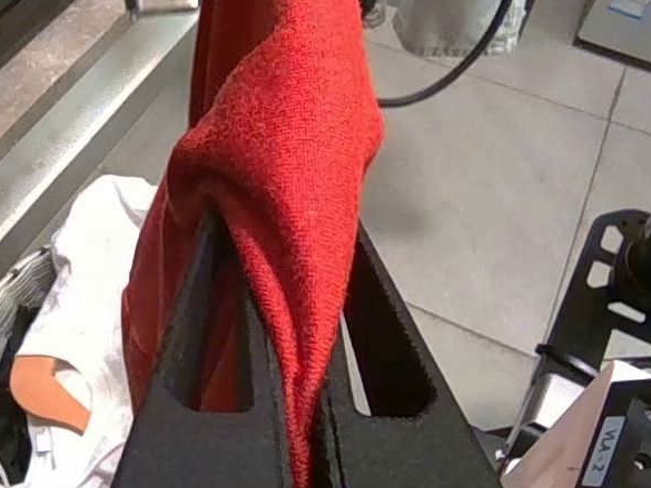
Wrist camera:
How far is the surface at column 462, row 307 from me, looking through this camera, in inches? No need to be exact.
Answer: It's about 50 inches away.
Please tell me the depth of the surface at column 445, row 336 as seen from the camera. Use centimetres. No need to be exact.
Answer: Roughly 124 centimetres from the viewpoint.
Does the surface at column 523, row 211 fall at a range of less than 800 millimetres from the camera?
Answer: No
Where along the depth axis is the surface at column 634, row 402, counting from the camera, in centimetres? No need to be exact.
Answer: About 39 centimetres.
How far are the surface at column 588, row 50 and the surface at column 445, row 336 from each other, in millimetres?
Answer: roughly 844 millimetres
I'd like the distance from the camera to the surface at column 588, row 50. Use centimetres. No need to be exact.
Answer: Maybe 171 centimetres.
